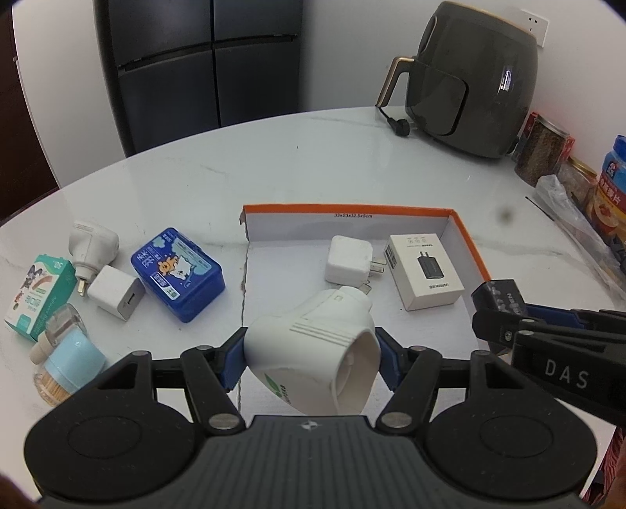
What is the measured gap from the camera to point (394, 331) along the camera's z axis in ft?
0.827

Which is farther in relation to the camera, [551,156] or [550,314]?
[551,156]

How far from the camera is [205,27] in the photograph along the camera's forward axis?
2.639 feet

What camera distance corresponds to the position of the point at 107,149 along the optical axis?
0.920m

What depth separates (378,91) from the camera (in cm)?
90.5

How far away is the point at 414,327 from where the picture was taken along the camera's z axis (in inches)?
10.03

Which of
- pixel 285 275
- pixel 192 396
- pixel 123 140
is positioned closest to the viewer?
pixel 192 396

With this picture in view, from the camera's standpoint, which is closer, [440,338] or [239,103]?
[440,338]

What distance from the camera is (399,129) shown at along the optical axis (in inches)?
19.76

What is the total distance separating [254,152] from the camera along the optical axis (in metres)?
0.434

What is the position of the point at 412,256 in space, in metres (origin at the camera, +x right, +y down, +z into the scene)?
(0.098, -0.012, 0.274)

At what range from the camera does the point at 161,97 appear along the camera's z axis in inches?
36.38

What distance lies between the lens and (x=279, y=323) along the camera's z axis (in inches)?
4.63

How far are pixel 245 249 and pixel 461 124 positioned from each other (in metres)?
0.436

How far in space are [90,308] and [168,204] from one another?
170 mm

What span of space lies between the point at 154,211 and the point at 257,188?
142mm

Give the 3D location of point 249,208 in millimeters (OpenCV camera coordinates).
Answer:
(-61, -58, 278)

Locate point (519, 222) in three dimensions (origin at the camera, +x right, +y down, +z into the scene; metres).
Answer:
(0.330, -0.072, 0.378)

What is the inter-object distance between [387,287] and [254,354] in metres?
0.191

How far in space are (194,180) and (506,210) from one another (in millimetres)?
486

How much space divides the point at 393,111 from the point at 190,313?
0.573 m

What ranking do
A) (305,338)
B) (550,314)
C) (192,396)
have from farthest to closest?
1. (550,314)
2. (305,338)
3. (192,396)

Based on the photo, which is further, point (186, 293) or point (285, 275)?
point (285, 275)
